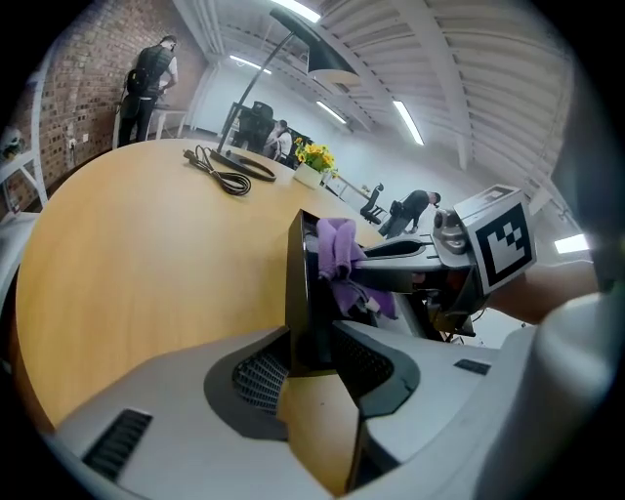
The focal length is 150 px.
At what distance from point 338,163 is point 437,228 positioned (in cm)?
538.9

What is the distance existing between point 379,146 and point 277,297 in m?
5.128

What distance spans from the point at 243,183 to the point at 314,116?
5543mm

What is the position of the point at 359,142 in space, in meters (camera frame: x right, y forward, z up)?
(1.563, 4.145, 3.516)

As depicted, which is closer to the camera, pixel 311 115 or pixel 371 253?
pixel 371 253

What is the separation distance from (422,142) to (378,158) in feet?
5.063

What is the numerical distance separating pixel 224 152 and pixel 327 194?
1.611ft

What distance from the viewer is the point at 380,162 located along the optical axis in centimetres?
368.2

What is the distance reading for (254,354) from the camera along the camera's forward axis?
68mm

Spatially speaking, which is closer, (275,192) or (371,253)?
(371,253)

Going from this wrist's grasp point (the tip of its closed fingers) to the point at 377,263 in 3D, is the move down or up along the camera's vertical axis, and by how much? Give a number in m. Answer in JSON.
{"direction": "up", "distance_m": 0.038}

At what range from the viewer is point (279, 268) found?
0.615 ft

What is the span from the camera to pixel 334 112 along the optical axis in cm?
376.8

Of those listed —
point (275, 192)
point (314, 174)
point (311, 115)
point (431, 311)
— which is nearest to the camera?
point (431, 311)

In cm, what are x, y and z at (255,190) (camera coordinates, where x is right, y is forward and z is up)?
(-13.0, 31.4, 13.2)

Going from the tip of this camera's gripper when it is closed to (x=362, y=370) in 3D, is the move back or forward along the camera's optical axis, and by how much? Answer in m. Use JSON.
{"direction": "back", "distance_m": 0.035}

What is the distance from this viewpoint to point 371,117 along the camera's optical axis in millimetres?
3425

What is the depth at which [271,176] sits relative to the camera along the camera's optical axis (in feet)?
1.506

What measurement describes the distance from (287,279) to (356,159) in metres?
5.144

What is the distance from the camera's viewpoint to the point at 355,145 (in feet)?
13.879

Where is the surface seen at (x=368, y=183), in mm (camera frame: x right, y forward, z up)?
(1613, 3900, 1884)

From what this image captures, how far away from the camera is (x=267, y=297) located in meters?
0.148

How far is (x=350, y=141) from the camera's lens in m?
4.389

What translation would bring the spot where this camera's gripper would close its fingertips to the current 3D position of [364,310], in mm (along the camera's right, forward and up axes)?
(54, 53, -19)

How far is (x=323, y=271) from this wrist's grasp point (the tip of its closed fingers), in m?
0.051

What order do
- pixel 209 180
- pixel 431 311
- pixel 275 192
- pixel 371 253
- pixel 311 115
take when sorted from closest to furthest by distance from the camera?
1. pixel 431 311
2. pixel 371 253
3. pixel 209 180
4. pixel 275 192
5. pixel 311 115

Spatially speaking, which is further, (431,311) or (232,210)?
(232,210)
